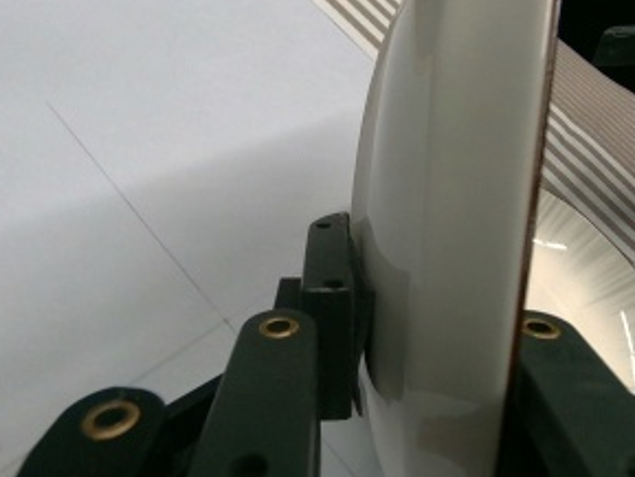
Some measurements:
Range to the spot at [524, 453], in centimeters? About 6.6 cm.
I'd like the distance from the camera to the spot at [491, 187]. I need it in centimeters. I'd estimate 6.0 cm.
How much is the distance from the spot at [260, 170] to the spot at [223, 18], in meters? I get 0.131 m.
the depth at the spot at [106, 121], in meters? Depth: 0.235 m.
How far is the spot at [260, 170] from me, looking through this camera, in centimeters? Estimated at 25.4 cm.
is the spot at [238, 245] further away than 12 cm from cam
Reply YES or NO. YES
